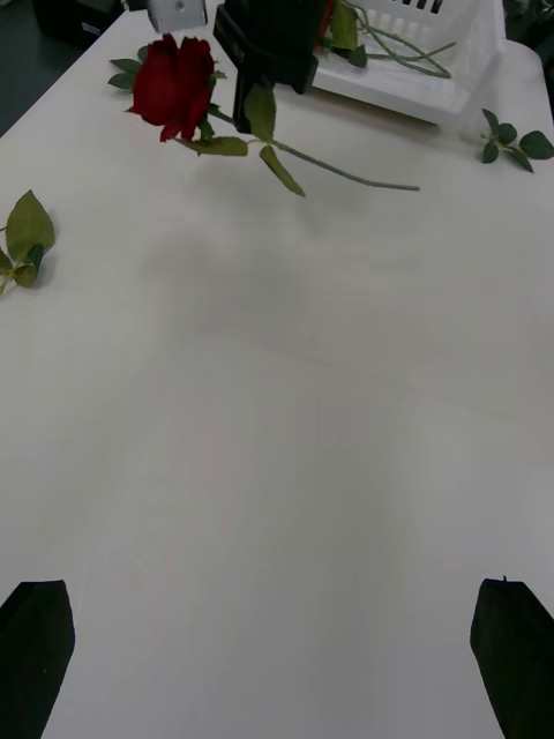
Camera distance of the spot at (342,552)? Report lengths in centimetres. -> 35.1 cm.
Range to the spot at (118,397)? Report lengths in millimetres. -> The depth is 384 mm.
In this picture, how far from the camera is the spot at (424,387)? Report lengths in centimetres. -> It's 44.1 cm away.
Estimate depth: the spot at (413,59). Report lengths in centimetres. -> The camera is 76.0 cm from the spot at (413,59).
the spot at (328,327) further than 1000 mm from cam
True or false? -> false
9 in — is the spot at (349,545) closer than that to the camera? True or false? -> false
